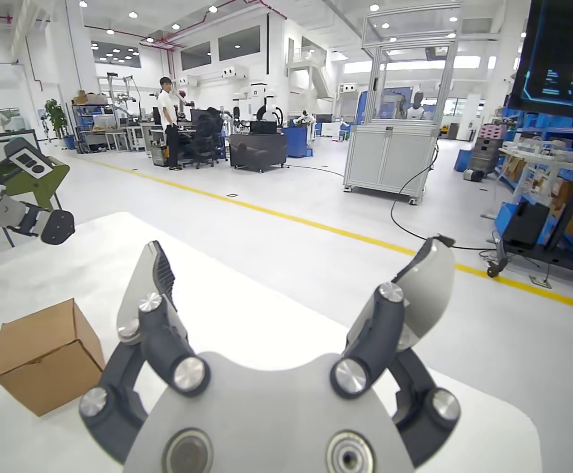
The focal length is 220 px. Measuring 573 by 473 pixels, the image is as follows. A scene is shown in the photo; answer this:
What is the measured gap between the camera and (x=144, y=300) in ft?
0.27

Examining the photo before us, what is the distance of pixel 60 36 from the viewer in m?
4.11

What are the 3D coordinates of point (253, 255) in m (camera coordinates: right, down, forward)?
(-0.196, 0.213, 1.554)

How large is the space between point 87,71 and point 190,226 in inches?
238.53

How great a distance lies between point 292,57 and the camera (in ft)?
20.63

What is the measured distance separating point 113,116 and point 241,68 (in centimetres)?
385.1

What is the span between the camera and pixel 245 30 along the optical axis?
19.943 ft

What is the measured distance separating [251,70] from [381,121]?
578.5 cm

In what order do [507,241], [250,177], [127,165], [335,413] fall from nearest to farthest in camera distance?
[335,413], [507,241], [250,177], [127,165]

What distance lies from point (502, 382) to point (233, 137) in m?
3.85

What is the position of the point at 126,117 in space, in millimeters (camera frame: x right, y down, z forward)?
(-4046, -2848, 5478)

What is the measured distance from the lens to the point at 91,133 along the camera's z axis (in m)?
5.14

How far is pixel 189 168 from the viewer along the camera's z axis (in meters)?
4.10

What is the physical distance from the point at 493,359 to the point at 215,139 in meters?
4.51

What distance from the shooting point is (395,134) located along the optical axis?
217.6cm

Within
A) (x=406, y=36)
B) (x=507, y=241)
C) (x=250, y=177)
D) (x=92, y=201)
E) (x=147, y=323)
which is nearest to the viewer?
(x=147, y=323)

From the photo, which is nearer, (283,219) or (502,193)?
(283,219)

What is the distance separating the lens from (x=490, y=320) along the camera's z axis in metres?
1.04

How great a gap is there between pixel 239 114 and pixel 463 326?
3962 mm

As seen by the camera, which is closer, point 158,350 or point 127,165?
point 158,350

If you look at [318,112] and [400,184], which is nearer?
[400,184]

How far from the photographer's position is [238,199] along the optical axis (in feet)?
8.50

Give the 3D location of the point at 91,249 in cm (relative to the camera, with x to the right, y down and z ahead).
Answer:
(-45.2, 5.8, 49.8)
